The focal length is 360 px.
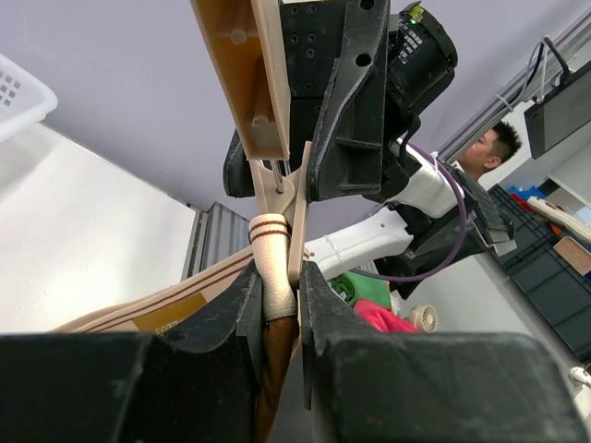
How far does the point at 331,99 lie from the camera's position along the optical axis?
162mm

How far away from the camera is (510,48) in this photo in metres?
0.62

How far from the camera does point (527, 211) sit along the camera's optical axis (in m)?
2.29

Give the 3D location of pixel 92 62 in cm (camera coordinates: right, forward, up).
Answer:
(-32.8, 57.0, 26.2)

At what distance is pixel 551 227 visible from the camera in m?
2.16

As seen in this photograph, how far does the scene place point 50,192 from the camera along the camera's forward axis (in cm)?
48.9

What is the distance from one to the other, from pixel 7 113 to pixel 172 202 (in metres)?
0.27

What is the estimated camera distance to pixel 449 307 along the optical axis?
2.28 metres

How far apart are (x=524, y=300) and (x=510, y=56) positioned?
1781 millimetres

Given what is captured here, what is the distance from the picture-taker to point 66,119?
0.61 meters

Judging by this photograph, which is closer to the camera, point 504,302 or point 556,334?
point 556,334

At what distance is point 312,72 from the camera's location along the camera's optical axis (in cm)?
20.0

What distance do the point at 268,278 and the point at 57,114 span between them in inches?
25.89

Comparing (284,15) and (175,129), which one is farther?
(175,129)

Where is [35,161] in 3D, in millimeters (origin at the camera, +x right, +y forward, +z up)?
(-373, 507, 93)

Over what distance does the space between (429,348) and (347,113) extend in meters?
0.16

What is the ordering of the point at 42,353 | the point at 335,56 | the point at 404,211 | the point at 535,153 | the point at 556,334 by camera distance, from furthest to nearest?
the point at 556,334, the point at 535,153, the point at 404,211, the point at 335,56, the point at 42,353
